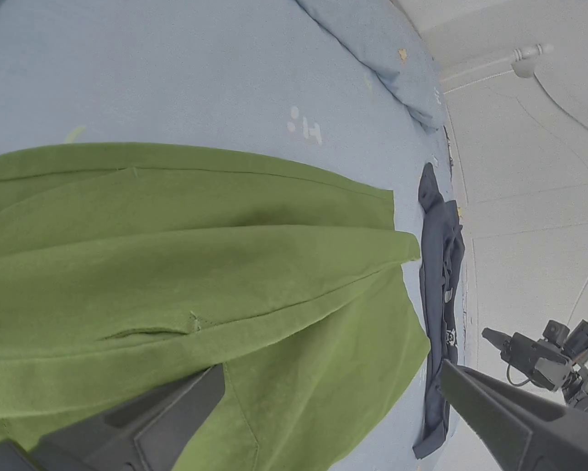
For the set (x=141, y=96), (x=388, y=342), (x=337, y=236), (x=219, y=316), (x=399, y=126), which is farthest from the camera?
(x=399, y=126)

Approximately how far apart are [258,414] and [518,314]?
851 millimetres

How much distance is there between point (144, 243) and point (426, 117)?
646 mm

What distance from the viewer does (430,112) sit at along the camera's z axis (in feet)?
1.639

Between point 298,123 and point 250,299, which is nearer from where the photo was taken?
point 250,299

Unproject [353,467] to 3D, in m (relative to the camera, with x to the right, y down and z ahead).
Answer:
(0.060, 0.277, 0.200)

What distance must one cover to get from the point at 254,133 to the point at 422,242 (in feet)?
1.233

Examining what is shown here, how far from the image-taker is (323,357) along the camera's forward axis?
171 millimetres

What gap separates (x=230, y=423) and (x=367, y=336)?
0.547 feet

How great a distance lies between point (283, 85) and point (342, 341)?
10.18 inches

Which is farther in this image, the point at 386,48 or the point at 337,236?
the point at 386,48

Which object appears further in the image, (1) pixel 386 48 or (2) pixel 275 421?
(1) pixel 386 48

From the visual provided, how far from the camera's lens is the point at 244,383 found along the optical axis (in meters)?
0.125

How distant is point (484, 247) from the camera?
2.140 ft

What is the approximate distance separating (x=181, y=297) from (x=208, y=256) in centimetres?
2.7

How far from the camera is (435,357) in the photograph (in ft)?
1.247

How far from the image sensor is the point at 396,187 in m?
0.373

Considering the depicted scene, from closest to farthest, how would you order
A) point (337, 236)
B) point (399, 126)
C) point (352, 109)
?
point (337, 236) → point (352, 109) → point (399, 126)

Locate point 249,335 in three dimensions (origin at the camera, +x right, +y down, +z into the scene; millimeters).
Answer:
(-24, 50, 114)

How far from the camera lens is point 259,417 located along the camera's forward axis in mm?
121

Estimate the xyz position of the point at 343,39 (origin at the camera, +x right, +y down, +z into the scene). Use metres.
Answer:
(0.071, -0.331, 0.327)

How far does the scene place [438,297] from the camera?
43.5cm

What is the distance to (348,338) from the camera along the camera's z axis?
0.684 feet
